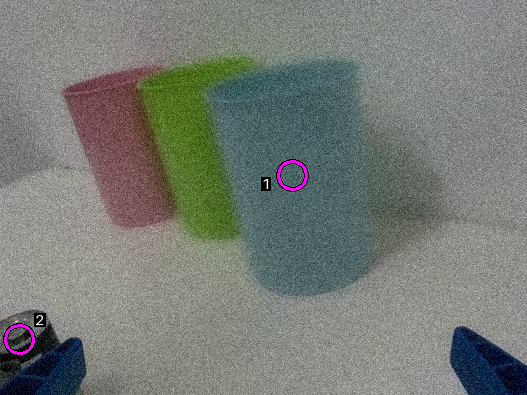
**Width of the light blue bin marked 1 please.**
Approx. 14.6 cm

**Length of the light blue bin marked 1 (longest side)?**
Approx. 26.7 cm

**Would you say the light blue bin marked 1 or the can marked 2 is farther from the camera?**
The light blue bin

